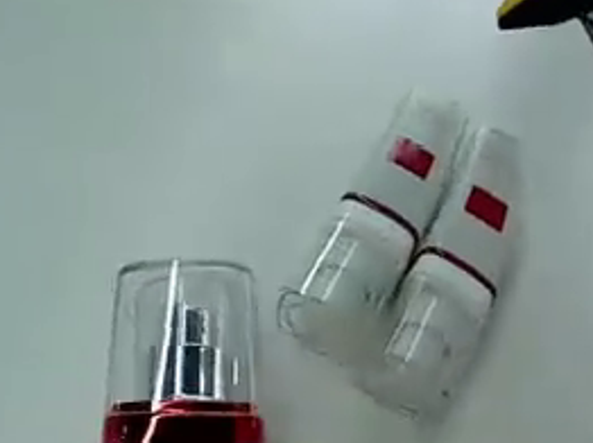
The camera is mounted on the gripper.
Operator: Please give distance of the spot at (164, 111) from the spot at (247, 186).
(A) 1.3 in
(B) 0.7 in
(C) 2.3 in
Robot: (C)
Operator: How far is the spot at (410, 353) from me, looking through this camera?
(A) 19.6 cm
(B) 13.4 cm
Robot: (B)
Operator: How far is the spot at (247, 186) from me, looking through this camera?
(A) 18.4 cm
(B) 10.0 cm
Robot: (A)
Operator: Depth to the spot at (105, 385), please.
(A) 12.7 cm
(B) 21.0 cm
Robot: (A)
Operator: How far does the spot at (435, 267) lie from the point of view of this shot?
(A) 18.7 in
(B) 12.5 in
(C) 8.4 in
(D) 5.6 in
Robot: (D)
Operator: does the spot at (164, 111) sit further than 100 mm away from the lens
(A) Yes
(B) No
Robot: (A)
